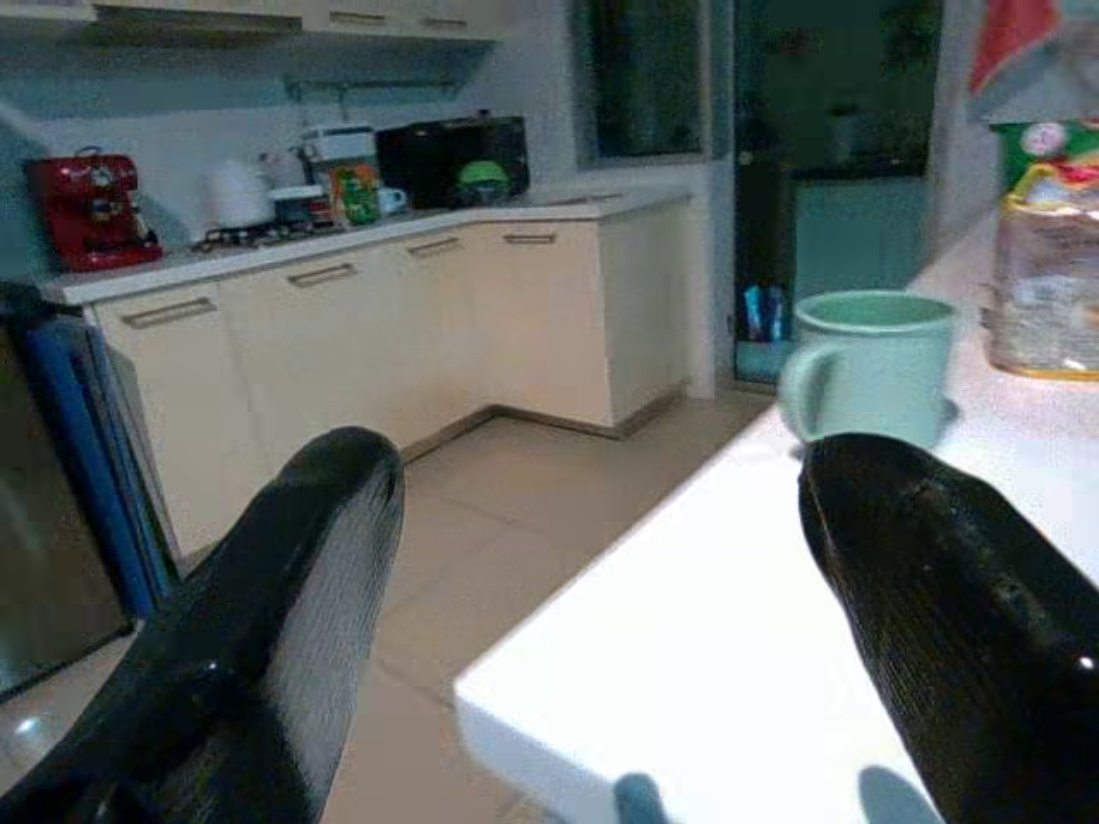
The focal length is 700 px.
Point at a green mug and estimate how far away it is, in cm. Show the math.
Position in the image: (871, 364)
Endpoints: (784, 362), (947, 371)
Apparent size = √((947 - 784)² + (371 - 362)²) = 163 px
Physical size ≈ 7.5 cm
Distance = focal length × physical size / apparent size = 700 × 7.5 / 163 = 32.2 cm
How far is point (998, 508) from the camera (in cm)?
7.2
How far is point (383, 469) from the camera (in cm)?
9.5
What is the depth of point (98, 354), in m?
1.352
